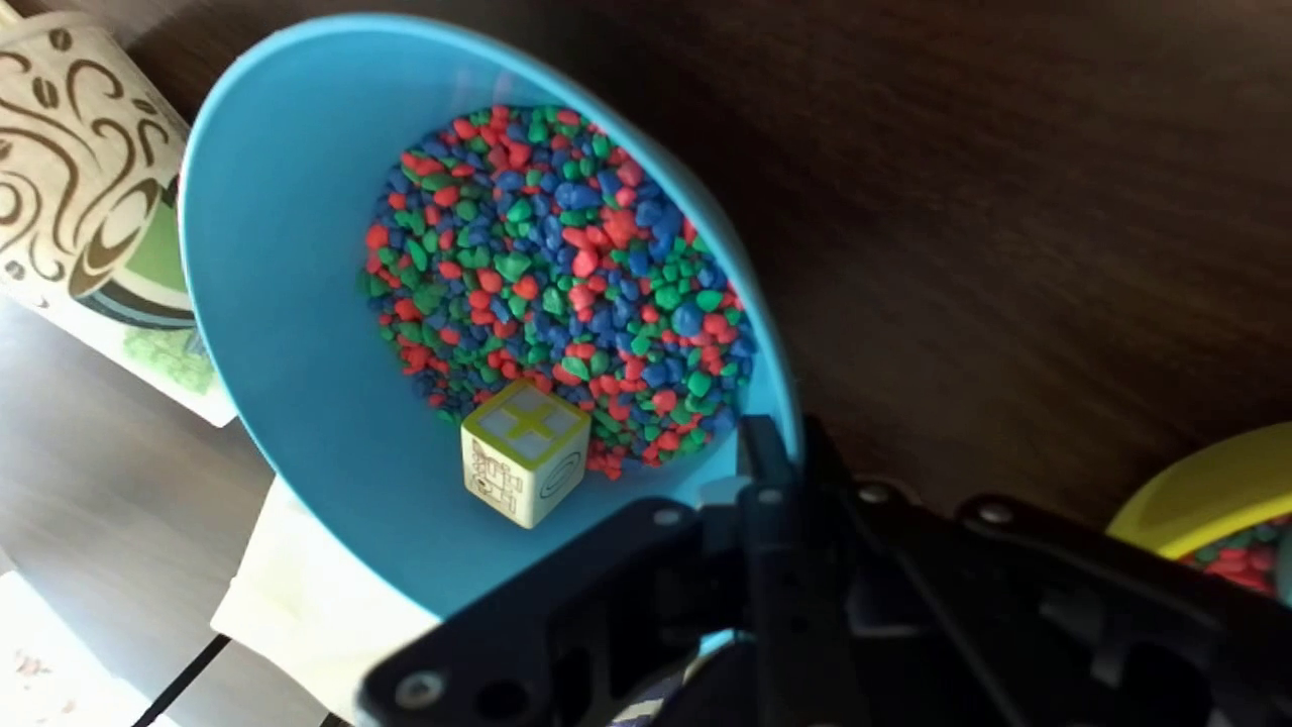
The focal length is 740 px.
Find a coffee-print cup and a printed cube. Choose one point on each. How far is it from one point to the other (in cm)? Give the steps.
Coffee-print cup: at (90, 173), depth ≈ 23.0 cm
Printed cube: at (525, 450), depth ≈ 23.1 cm
Difference in the image plane ≈ 16.0 cm
Depth difference = 23.1 - 23.0 = 0.1 cm
Distance = √(difference in the image plane² + depth difference²) = √(16.0² + 0.1²) = 16.0 cm
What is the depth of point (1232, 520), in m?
0.16
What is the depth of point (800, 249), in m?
0.23
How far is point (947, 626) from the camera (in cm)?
8.9
